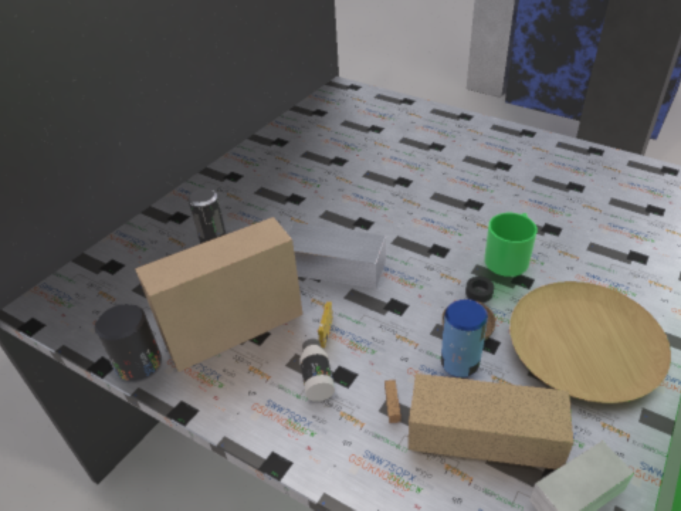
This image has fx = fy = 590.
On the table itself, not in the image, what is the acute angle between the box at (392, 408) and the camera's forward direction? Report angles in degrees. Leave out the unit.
0
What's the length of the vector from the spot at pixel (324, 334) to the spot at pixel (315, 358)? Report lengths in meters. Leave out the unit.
0.064
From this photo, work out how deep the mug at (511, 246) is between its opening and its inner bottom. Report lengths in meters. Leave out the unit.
0.083
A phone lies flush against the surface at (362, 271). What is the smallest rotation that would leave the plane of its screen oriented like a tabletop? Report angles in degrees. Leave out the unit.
90
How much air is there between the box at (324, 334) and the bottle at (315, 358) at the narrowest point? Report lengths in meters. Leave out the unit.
0.008
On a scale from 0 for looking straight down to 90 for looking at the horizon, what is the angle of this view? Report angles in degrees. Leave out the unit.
48
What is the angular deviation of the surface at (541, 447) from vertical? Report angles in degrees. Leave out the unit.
0
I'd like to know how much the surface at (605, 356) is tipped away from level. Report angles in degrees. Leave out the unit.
0
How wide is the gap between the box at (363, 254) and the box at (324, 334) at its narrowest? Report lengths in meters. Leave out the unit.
0.089
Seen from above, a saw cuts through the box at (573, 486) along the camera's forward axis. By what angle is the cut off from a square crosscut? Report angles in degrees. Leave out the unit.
27
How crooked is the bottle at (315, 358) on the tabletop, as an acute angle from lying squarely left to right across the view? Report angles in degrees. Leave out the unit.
80
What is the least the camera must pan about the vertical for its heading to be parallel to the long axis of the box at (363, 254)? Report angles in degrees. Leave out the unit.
71
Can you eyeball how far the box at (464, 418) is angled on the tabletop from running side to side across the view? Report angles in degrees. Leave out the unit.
12
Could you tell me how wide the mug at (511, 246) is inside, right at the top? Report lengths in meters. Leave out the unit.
0.084
